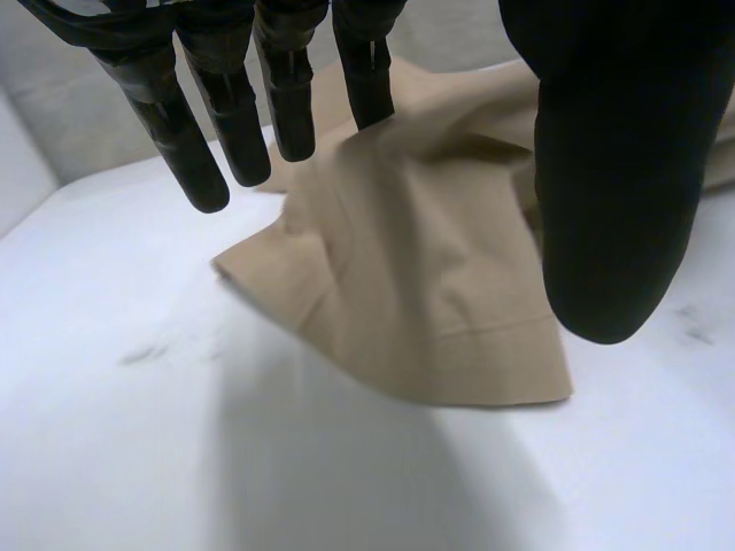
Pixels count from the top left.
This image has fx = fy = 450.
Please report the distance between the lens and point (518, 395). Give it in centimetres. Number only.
19
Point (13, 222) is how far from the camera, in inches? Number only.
23
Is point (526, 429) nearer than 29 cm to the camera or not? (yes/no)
yes
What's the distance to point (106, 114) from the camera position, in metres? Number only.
0.70
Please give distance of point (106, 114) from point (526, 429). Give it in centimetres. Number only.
77
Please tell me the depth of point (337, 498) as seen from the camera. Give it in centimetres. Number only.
17
